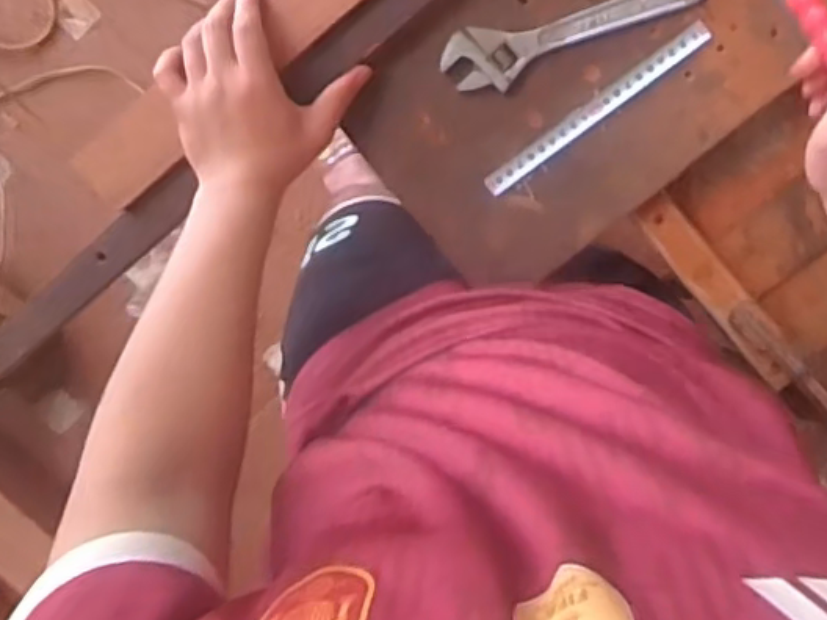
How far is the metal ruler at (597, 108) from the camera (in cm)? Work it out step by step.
Edges: (487, 191), (708, 26)
Actual span ≈ 20.7 cm
Apparent span = √((708 - 487)² + (191 - 26)²) = 276 px
Focal length ≈ 900 px
Distance = focal length · actual span / apparent span = 900 · 20.7 / 276 = 67.5 cm
